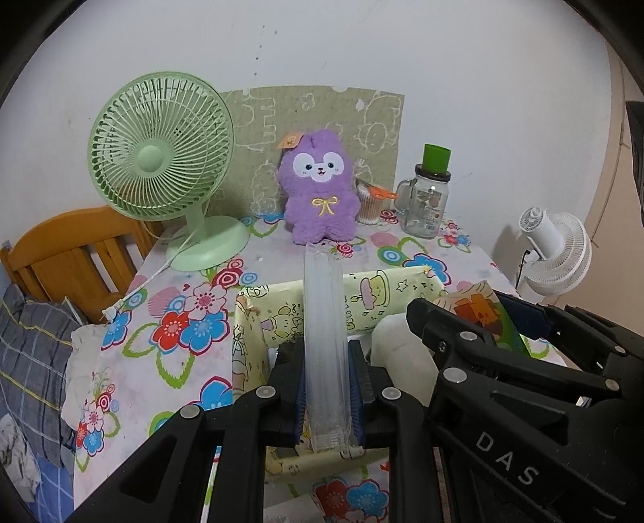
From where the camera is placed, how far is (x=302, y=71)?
34.5 cm

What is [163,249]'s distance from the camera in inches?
17.14

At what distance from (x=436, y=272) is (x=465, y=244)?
0.148 metres

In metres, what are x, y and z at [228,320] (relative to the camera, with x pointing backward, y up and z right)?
(-0.311, -0.052, -0.128)

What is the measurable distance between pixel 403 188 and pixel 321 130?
198 millimetres

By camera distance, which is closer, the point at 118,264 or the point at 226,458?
the point at 226,458

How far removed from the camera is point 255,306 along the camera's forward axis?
0.221m

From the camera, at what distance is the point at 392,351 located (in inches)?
7.50

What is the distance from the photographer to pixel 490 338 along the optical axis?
0.076 metres

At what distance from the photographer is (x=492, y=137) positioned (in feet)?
1.514

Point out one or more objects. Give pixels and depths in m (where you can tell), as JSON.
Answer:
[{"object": "thin clear plastic packet", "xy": [324, 322]}, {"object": "yellow cartoon-print box", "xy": [362, 288], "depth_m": 0.239}, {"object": "tissue pack", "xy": [481, 307], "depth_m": 0.114}]

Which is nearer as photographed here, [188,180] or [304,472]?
[304,472]

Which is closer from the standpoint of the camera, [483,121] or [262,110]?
[262,110]

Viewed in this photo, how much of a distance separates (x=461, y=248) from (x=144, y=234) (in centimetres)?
70.6

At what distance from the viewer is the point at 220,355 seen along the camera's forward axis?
26.8 cm

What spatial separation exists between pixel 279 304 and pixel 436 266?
0.305m

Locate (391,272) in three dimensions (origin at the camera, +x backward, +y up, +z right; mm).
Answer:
(-239, 9, 67)

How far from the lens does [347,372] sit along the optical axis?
0.098m
